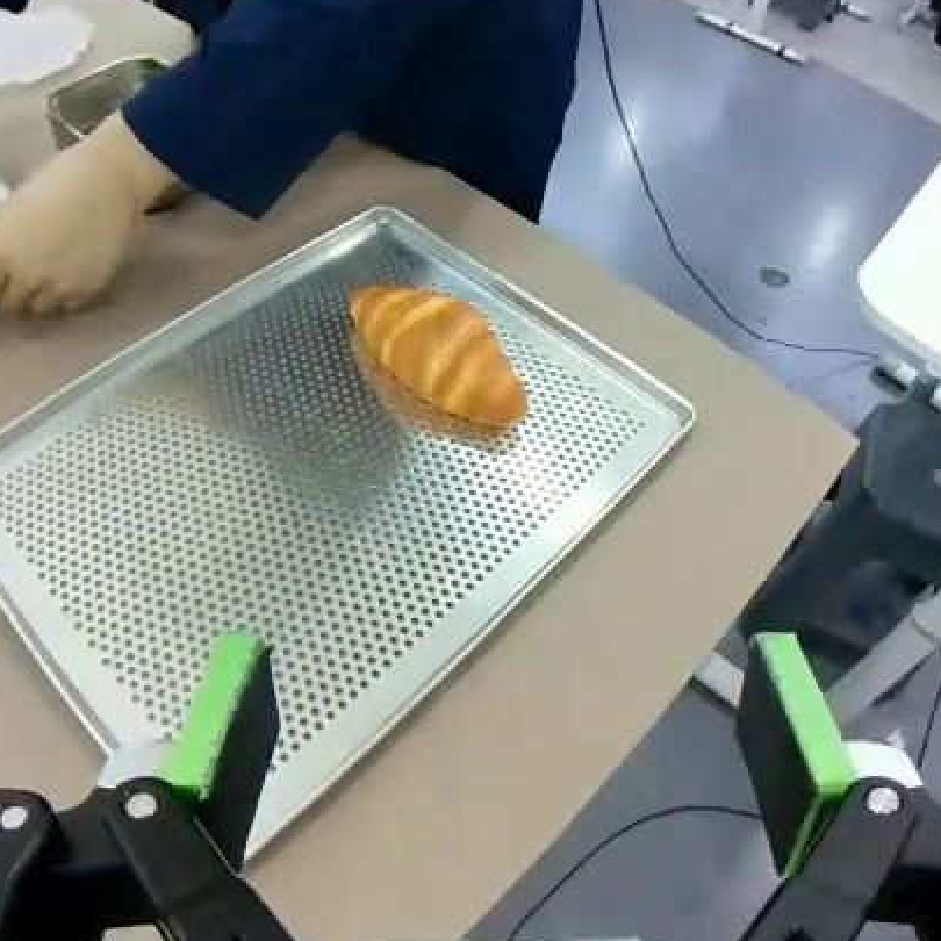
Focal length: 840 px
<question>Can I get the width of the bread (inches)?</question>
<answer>2.6 inches</answer>
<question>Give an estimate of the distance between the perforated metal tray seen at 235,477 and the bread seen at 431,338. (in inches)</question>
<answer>5.8 inches</answer>
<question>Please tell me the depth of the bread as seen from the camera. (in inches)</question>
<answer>20.4 inches</answer>
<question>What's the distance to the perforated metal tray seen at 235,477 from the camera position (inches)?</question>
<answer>19.2 inches</answer>
